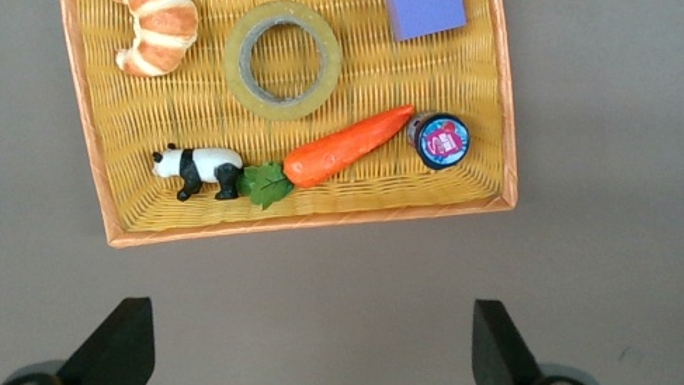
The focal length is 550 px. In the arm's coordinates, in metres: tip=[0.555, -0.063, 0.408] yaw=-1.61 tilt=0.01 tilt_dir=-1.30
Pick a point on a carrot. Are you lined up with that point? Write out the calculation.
Carrot: at (319, 159)
Spot straight below the gripper: (332, 158)
Gap right in the picture: about -0.013 m
Gap up in the picture: about -0.001 m
Picture right, in the arm's axes = (cos(yaw), sin(yaw)) = (cos(-1.61), sin(-1.61)) = (-0.039, -0.999)
Picture up, in the arm's axes = (-sin(yaw), cos(yaw)) = (0.999, -0.039)
Move = gap right * picture right + gap up * picture up = -0.013 * (-0.039, -0.999) + (-0.001) * (0.999, -0.039) = (0.000, 0.013) m
Target = tip + move = (0.555, -0.063) + (0.000, 0.013) = (0.555, -0.050) m
Length of the move = sqrt(0.000^2 + 0.013^2) = 0.013 m
Lined up (within 0.02 m)? 0.013 < 0.02, so yes
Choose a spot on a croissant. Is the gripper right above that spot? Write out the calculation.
Croissant: at (166, 16)
Spot straight below the gripper: (332, 158)
Gap right in the picture: about -0.151 m
Gap up in the picture: about 0.139 m
Picture right, in the arm's axes = (cos(yaw), sin(yaw)) = (cos(-1.61), sin(-1.61)) = (-0.039, -0.999)
Picture up, in the arm's axes = (-sin(yaw), cos(yaw)) = (0.999, -0.039)
Move = gap right * picture right + gap up * picture up = -0.151 * (-0.039, -0.999) + 0.139 * (0.999, -0.039) = (0.145, 0.145) m
Target = tip + move = (0.555, -0.063) + (0.145, 0.145) = (0.700, 0.082) m
Length of the move = sqrt(0.145^2 + 0.145^2) = 0.205 m
Lined up (within 0.02 m)? 0.205 >= 0.02, so no
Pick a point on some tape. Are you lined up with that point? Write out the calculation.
Tape: at (273, 14)
Spot straight below the gripper: (332, 158)
Gap right in the picture: about -0.052 m
Gap up in the picture: about 0.138 m
Picture right, in the arm's axes = (cos(yaw), sin(yaw)) = (cos(-1.61), sin(-1.61)) = (-0.039, -0.999)
Picture up, in the arm's axes = (-sin(yaw), cos(yaw)) = (0.999, -0.039)
Move = gap right * picture right + gap up * picture up = -0.052 * (-0.039, -0.999) + 0.138 * (0.999, -0.039) = (0.140, 0.047) m
Target = tip + move = (0.555, -0.063) + (0.140, 0.047) = (0.695, -0.016) m
Length of the move = sqrt(0.140^2 + 0.047^2) = 0.148 m
Lined up (within 0.02 m)? 0.148 >= 0.02, so no
